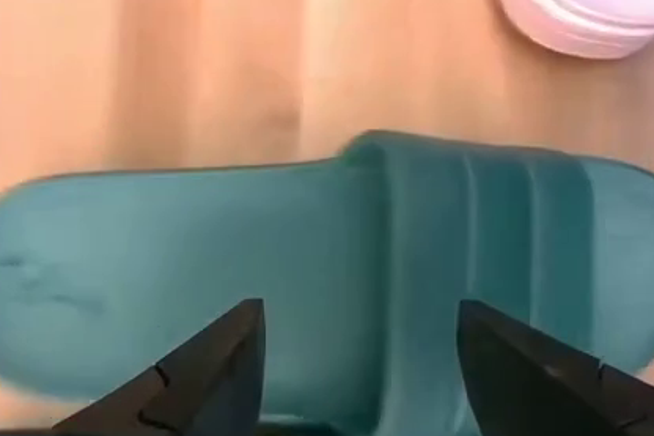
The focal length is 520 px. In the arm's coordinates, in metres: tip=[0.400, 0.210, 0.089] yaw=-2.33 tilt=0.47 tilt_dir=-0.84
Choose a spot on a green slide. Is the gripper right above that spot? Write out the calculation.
Green slide: at (396, 229)
Spot straight below the gripper: (355, 312)
Gap right in the picture ≈ 0.011 m
Gap up in the picture ≈ 0.024 m
Picture right, in the arm's axes = (cos(yaw), sin(yaw)) = (cos(-2.33), sin(-2.33)) = (-0.688, -0.725)
Picture up, in the arm's axes = (-sin(yaw), cos(yaw)) = (0.725, -0.688)
Move = gap right × picture right + gap up × picture up = 0.011 × (-0.688, -0.725) + 0.024 × (0.725, -0.688) = (0.010, -0.024) m
Target = tip + move = (0.400, 0.210) + (0.010, -0.024) = (0.410, 0.186) m
Length of the move = √(0.010² + (-0.024)²) = 0.026 m
Lined up (within 0.02 m)? 0.026 ≥ 0.02, so no
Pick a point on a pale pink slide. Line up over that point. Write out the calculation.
Pale pink slide: at (591, 2)
Spot straight below the gripper: (355, 312)
Gap right in the picture ≈ 0.089 m
Gap up in the picture ≈ 0.111 m
Picture right, in the arm's axes = (cos(yaw), sin(yaw)) = (cos(-2.33), sin(-2.33)) = (-0.688, -0.725)
Picture up, in the arm's axes = (-sin(yaw), cos(yaw)) = (0.725, -0.688)
Move = gap right × picture right + gap up × picture up = 0.089 × (-0.688, -0.725) + 0.111 × (0.725, -0.688) = (0.019, -0.141) m
Target = tip + move = (0.400, 0.210) + (0.019, -0.141) = (0.419, 0.069) m
Length of the move = √(0.019² + (-0.141)²) = 0.142 m
Lined up before the move (within 0.02 m)? 0.142 ≥ 0.02, so no
